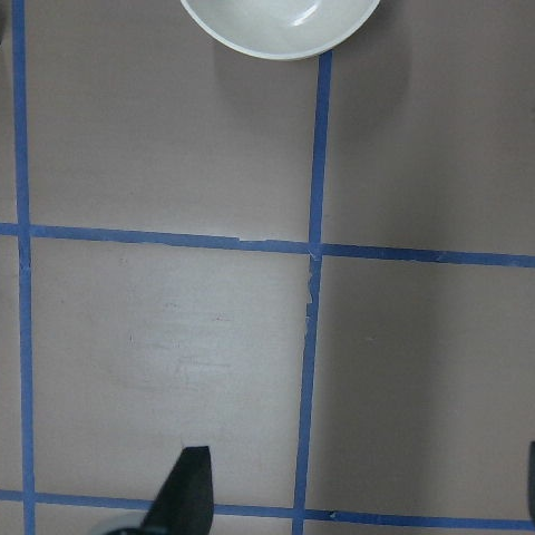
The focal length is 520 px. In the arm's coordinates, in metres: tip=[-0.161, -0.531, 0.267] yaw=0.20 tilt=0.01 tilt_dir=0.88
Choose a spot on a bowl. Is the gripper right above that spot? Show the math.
Bowl: pixel (278, 23)
Going straight down, the gripper lands at: (340, 303)
Offset right in the picture ≈ -0.043 m
Offset up in the picture ≈ 0.219 m
Picture right, in the arm's axes = (cos(yaw), sin(yaw)) = (cos(0.20), sin(0.20)) = (0.980, 0.199)
Picture up, in the arm's axes = (-sin(yaw), cos(yaw)) = (-0.199, 0.980)
Move = offset right × picture right + offset up × picture up = -0.043 × (0.980, 0.199) + 0.219 × (-0.199, 0.980) = (-0.086, 0.206) m
Goal = tip + move = (-0.161, -0.531) + (-0.086, 0.206) = (-0.247, -0.325) m
Distance to move = √((-0.086)² + 0.206²) = 0.223 m
Lined up (within 0.02 m)? 0.223 ≥ 0.02, so no
